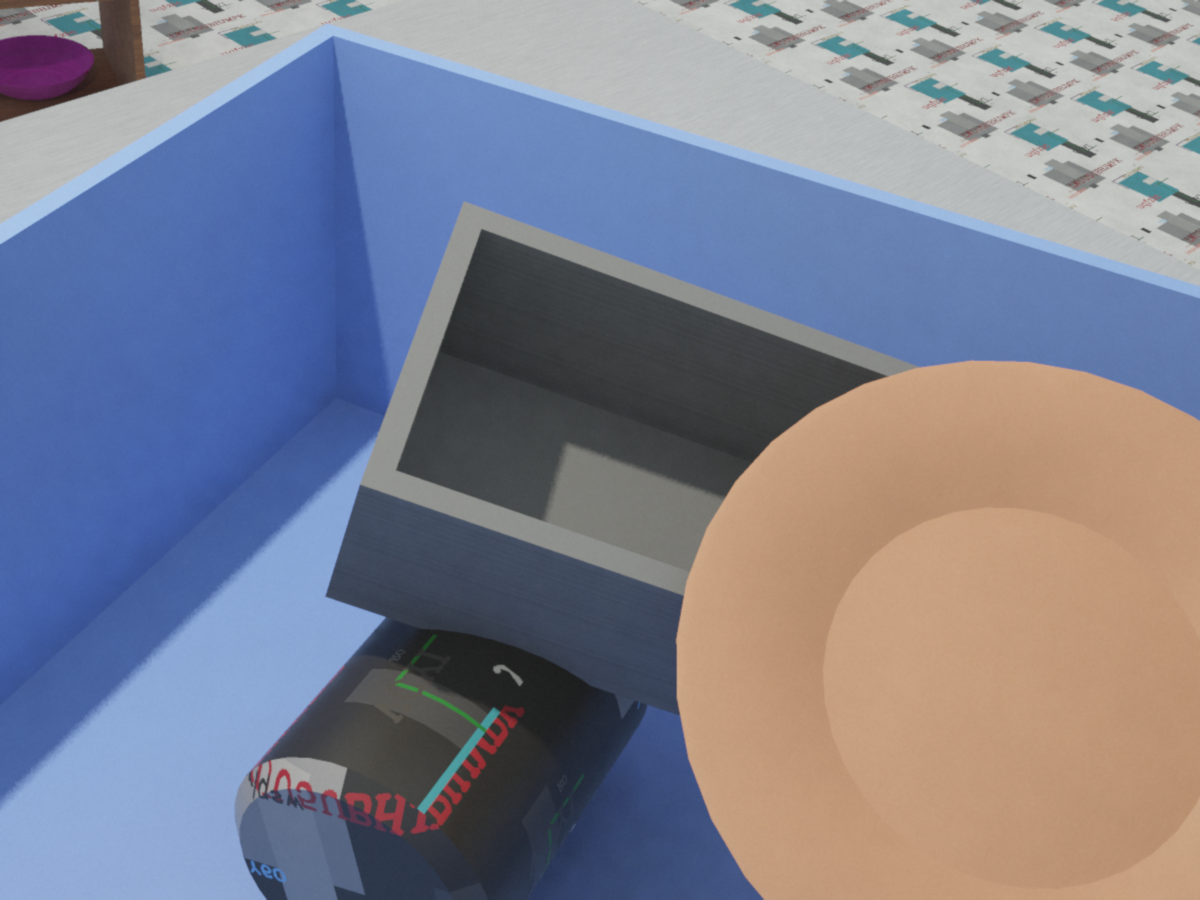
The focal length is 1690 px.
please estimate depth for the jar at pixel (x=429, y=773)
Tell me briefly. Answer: 0.460m, roughly.
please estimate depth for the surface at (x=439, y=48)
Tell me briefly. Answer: 1.017m, roughly.
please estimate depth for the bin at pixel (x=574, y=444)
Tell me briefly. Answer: 0.549m, roughly.
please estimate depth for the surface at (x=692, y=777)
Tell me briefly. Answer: 0.577m, roughly.
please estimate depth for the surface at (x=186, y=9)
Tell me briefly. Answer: 2.709m, roughly.
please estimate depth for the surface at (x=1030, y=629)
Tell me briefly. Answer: 0.456m, roughly.
